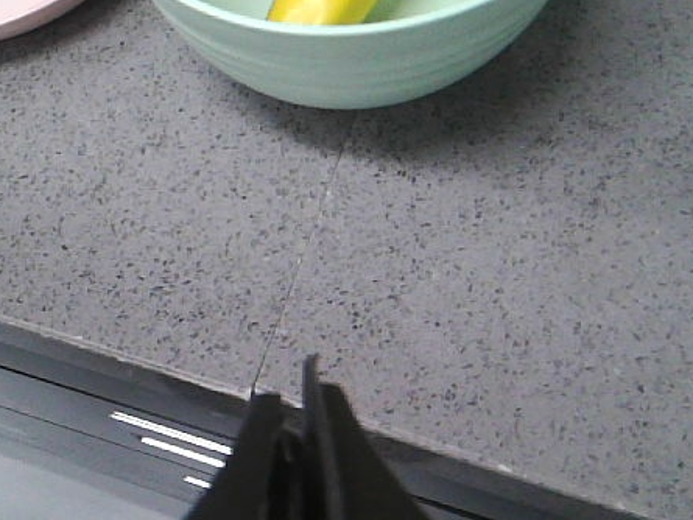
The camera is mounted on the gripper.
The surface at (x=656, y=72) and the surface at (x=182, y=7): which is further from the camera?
The surface at (x=656, y=72)

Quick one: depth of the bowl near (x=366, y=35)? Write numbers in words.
Twenty-five centimetres

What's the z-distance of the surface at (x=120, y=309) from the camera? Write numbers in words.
Thirty-one centimetres

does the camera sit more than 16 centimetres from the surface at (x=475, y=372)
Yes

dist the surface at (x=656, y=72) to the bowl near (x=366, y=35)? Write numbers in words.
Seventeen centimetres

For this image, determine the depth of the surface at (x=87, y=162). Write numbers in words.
Thirty-four centimetres

